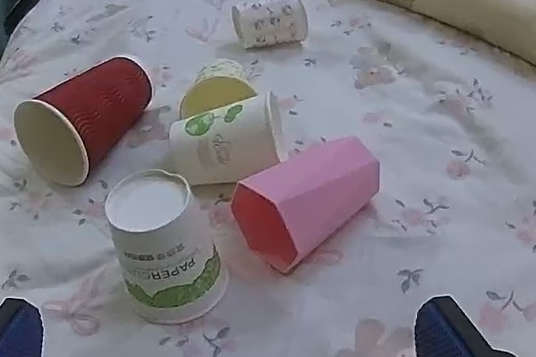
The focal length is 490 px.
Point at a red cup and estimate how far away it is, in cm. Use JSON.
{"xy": [85, 120], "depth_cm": 39.3}
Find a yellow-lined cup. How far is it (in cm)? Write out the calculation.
Pixel: (222, 84)
Edge pixels: (183, 96), (245, 75)
Apparent size = sqrt((245 - 183)^2 + (96 - 75)^2) = 65 px
Real size: about 5.3 cm
Distance from the camera = focal length * real size / apparent size = 490 * 5.3 / 65 = 40.0 cm
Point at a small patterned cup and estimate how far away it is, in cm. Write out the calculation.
Pixel: (270, 17)
Edge pixels: (235, 28), (305, 12)
Apparent size = sqrt((305 - 235)^2 + (28 - 12)^2) = 72 px
Real size: about 8.1 cm
Distance from the camera = focal length * real size / apparent size = 490 * 8.1 / 72 = 55.1 cm
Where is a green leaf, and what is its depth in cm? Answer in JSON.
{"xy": [201, 126], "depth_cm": 36.8}
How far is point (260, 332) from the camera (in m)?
0.29
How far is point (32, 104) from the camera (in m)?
0.39
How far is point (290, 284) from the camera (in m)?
0.32
